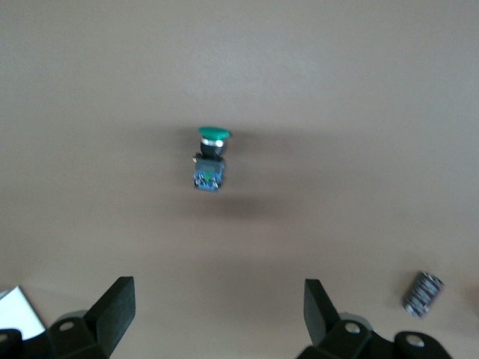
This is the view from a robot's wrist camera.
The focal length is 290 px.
Relative to the gripper, the small dark cylinder at 421,292 is on the right.
